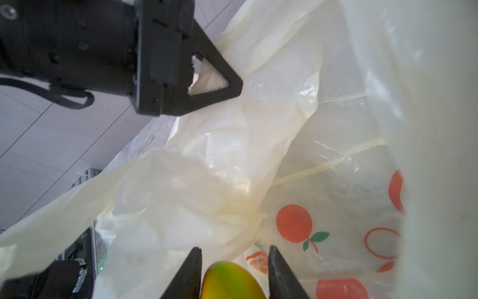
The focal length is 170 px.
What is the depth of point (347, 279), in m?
0.178
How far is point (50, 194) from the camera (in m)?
0.528
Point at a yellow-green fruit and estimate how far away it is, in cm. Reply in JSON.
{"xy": [229, 282], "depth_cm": 7.4}
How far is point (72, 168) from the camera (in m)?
0.519
